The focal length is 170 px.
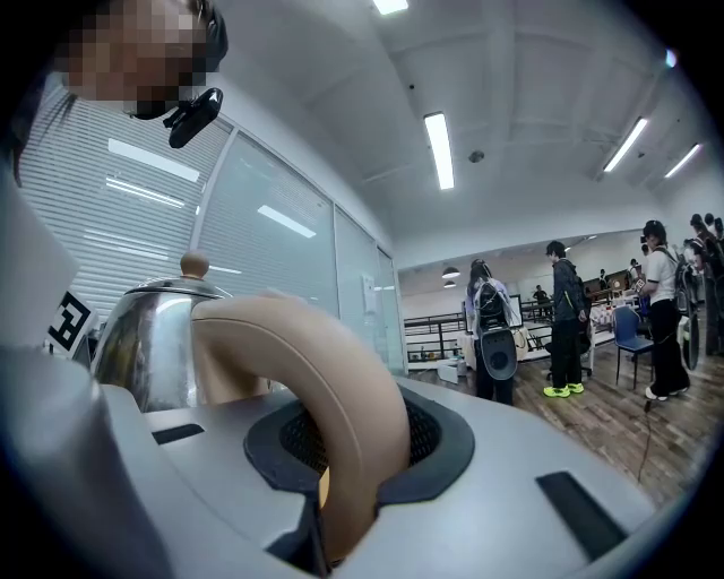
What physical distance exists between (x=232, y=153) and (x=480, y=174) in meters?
3.786

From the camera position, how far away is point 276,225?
97.9cm

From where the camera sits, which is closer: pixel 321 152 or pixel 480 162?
pixel 321 152

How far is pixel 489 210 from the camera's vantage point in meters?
2.783

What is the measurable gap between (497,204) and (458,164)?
1160mm

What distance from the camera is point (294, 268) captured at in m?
1.082

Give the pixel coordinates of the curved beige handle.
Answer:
(329, 385)

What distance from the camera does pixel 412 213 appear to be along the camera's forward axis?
3.463 meters

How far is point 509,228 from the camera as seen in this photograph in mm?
2582

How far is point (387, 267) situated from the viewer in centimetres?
303.2

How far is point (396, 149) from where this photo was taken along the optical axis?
2189 millimetres

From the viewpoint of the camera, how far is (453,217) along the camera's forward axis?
10.198 ft

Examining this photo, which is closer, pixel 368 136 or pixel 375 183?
pixel 368 136

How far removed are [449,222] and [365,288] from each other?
2.480 metres

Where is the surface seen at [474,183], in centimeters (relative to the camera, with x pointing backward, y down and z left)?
(-273.1, -215.5, -222.3)

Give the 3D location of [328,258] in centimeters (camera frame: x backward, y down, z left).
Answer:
(-144.6, -28.5, 30.1)

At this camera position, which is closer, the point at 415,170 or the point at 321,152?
the point at 321,152

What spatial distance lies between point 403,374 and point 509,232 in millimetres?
3421
